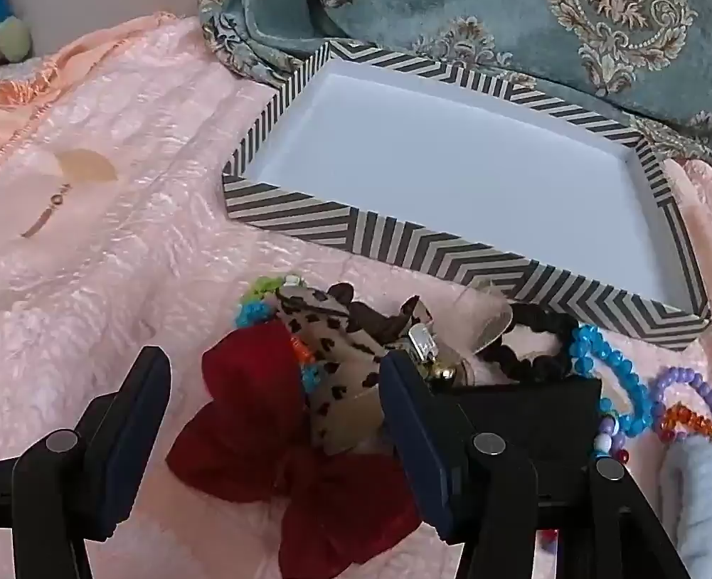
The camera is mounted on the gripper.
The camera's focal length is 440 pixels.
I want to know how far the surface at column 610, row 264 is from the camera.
The depth at the surface at column 610, row 264 is 28.1 centimeters.
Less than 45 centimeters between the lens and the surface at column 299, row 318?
Yes
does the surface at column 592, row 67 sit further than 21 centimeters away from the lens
Yes
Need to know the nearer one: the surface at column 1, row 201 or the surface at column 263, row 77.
The nearer to the camera, of the surface at column 1, row 201 and the surface at column 263, row 77, is the surface at column 1, row 201.
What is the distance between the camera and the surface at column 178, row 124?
From where the picture was taken, the surface at column 178, row 124 is about 32.5 centimeters away.
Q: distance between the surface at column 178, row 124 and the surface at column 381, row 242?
Measured point to point, the surface at column 178, row 124 and the surface at column 381, row 242 are 21.2 centimeters apart.
